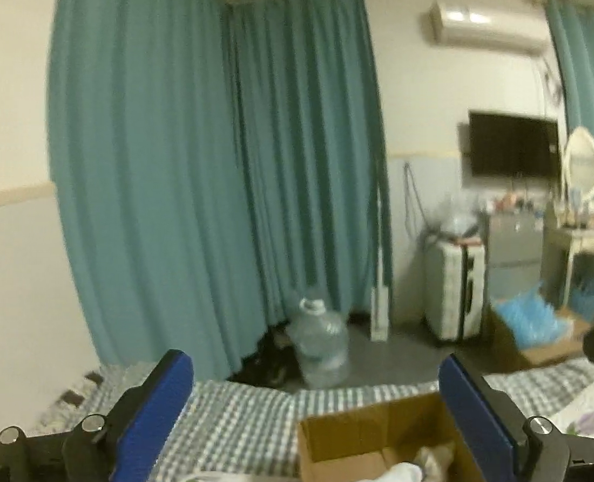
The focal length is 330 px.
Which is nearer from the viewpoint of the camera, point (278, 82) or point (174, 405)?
point (174, 405)

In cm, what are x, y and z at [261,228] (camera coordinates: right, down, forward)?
(-22.8, -7.9, 214.5)

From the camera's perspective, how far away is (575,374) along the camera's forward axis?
0.42m

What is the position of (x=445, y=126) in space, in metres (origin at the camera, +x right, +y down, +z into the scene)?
(0.930, -0.741, 1.880)

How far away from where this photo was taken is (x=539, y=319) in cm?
127.4

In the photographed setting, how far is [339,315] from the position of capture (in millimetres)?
1647

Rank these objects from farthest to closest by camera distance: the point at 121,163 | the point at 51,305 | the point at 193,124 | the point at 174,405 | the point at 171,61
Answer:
the point at 193,124, the point at 171,61, the point at 121,163, the point at 51,305, the point at 174,405

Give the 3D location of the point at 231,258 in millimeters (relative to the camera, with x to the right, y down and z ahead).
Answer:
(-365, 96, 1841)

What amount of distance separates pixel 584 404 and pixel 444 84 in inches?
79.61

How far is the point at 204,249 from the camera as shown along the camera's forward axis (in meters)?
1.53

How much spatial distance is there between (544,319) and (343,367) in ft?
3.51

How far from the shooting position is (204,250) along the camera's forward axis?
1.53m

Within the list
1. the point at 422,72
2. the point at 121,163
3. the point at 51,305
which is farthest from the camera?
the point at 422,72

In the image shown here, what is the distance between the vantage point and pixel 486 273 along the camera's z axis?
5.388ft

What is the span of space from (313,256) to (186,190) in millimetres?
1078

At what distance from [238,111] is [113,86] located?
3.967 feet

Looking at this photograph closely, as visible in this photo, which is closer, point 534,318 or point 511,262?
point 534,318

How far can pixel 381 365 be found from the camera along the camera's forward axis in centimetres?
170.8

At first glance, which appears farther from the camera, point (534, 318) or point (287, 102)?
point (287, 102)

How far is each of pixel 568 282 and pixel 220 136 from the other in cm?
223.4

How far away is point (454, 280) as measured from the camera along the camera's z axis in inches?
64.95

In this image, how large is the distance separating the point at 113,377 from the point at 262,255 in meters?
1.56

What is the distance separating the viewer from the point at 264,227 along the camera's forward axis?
215.4 cm
